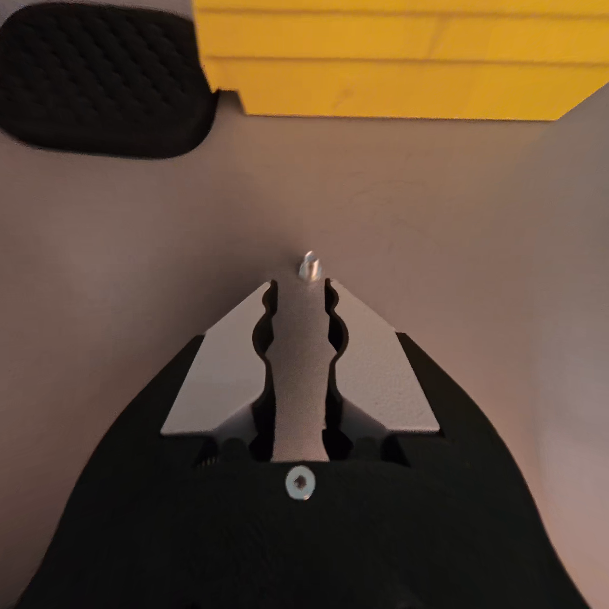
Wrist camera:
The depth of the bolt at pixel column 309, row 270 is 18.7 cm.
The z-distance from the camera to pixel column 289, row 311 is 19.9 cm.
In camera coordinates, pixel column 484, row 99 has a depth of 19.7 cm.
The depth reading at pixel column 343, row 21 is 14.5 cm.
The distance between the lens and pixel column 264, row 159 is 21.5 cm.
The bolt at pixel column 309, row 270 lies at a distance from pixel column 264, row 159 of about 10.8 cm.
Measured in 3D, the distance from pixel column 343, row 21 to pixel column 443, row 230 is 14.9 cm.
